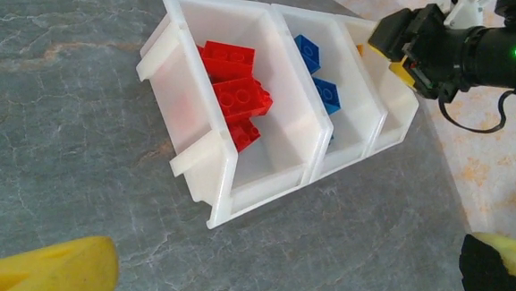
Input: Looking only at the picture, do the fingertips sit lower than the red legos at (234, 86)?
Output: Yes
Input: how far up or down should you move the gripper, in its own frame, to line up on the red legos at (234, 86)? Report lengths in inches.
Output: 1.3 in down
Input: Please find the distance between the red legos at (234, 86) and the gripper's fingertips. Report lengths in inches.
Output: About 8.9 in
